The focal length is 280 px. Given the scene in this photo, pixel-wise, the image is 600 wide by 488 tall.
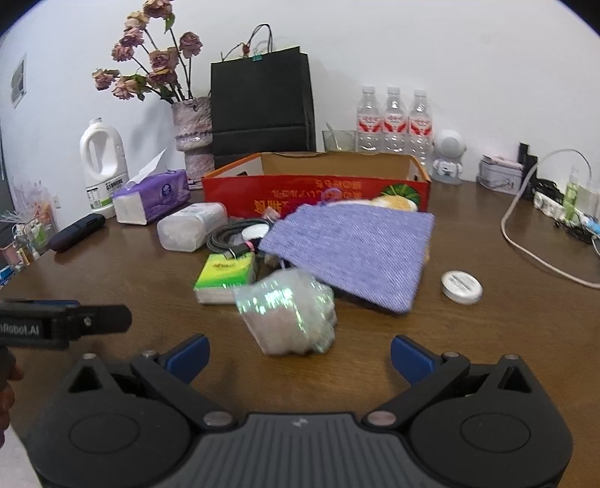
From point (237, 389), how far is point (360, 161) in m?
0.49

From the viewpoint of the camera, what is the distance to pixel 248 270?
25.9 centimetres

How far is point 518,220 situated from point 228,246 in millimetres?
484

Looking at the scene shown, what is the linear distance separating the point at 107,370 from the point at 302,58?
0.69 m

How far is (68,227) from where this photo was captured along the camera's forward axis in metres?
0.43

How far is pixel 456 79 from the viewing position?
1.622ft

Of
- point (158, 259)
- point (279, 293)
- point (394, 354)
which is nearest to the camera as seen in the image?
point (394, 354)

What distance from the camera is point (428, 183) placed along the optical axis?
1.021 feet

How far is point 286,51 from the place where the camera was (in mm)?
497

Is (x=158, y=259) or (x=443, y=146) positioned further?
(x=443, y=146)

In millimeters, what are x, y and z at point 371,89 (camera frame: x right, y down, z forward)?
(169, -437, 555)

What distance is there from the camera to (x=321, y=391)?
0.17 metres

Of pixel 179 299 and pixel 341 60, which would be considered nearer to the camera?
pixel 179 299

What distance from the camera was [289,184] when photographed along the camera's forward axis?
0.36 m

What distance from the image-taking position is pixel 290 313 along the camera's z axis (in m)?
0.17

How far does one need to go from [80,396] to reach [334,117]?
0.76m

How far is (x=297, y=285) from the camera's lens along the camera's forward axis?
17.5 cm

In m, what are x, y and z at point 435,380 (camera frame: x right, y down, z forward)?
(0.039, 0.032, 0.071)

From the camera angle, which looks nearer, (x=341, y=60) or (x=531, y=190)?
(x=531, y=190)

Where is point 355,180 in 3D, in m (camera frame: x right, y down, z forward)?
(0.068, -0.113, 0.333)

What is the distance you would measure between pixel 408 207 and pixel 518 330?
0.17 metres

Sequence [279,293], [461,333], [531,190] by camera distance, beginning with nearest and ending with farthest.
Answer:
[279,293] < [461,333] < [531,190]

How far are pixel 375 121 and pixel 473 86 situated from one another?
29.4 centimetres
